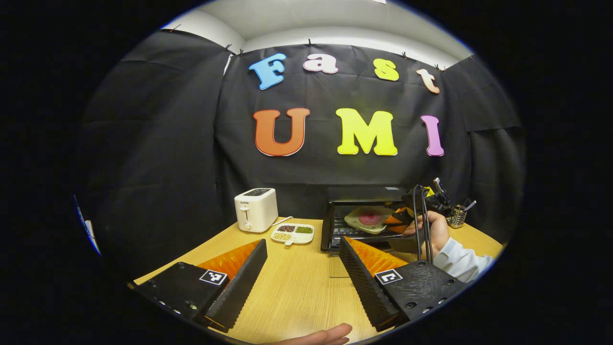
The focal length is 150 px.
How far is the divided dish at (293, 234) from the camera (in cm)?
52.0
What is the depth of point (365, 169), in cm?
71.6
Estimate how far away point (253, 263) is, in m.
0.099
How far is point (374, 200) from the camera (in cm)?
36.9
